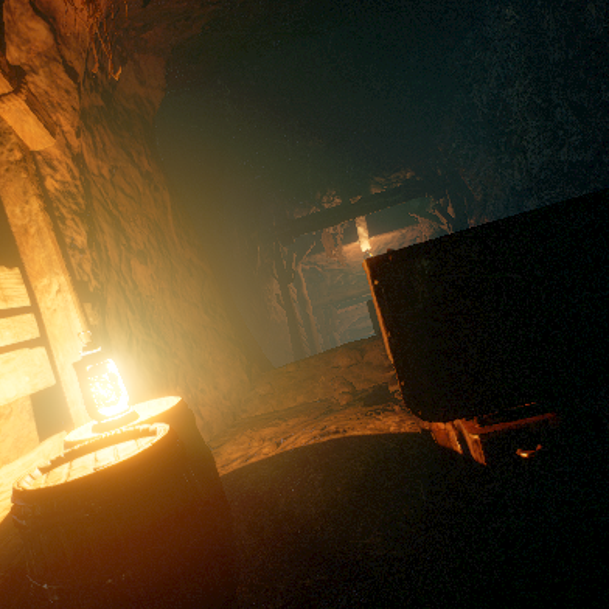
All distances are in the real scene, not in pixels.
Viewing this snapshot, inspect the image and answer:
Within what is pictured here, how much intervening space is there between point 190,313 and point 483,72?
20.1 feet

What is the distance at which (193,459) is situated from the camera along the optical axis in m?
2.36

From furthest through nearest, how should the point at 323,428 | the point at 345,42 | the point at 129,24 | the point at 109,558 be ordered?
1. the point at 345,42
2. the point at 129,24
3. the point at 323,428
4. the point at 109,558

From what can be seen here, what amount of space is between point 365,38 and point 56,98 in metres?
5.37

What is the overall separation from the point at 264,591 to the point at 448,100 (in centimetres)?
948

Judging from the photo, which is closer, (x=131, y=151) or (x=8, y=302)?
(x=8, y=302)

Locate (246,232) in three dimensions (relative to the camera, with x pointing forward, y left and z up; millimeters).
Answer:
(10733, 1247, 1485)

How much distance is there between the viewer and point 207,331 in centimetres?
640

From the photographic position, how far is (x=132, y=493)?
5.32 feet

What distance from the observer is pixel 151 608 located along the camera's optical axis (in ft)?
5.19

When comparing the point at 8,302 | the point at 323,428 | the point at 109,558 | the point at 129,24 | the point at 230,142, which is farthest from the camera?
the point at 230,142

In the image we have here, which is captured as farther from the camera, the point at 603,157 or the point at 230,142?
the point at 230,142

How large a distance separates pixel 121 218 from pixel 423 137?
24.8ft

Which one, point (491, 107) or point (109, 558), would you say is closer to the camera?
point (109, 558)

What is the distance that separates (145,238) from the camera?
556 cm

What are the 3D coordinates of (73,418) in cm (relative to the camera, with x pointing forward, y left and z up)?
(289, 138, -69)

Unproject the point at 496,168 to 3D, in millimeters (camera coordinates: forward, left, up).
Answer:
(9587, -3547, 2466)

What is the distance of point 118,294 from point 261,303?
20.3 ft

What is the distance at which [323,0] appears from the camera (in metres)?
6.17

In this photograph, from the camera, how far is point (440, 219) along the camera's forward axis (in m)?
13.3

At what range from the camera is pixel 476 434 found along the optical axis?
233cm

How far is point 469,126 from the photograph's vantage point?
986cm

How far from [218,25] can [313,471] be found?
5127mm
